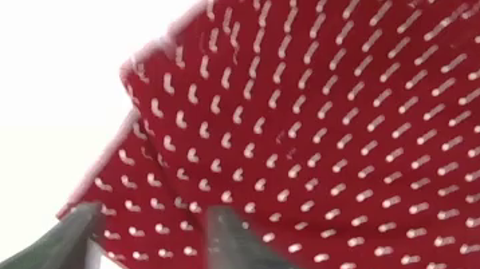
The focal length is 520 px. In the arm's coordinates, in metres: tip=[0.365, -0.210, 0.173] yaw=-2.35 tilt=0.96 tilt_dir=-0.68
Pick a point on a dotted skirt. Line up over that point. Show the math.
Dotted skirt: at (385, 97)
Going straight down, the gripper lands at: (198, 195)
Offset right in the picture ~ 0.099 m
Offset up in the picture ~ 0.052 m
Picture right, in the arm's axes = (cos(yaw), sin(yaw)) = (cos(-2.35), sin(-2.35)) = (-0.703, -0.711)
Picture up, in the arm's axes = (-sin(yaw), cos(yaw)) = (0.711, -0.703)
Move = offset right * picture right + offset up * picture up = 0.099 * (-0.703, -0.711) + 0.052 * (0.711, -0.703) = (-0.033, -0.107) m
Target = tip + move = (0.365, -0.210) + (-0.033, -0.107) = (0.332, -0.317) m
Length of the move = sqrt((-0.033)**2 + (-0.107)**2) = 0.112 m
Already lined up (within 0.02 m)? 0.112 >= 0.02, so no
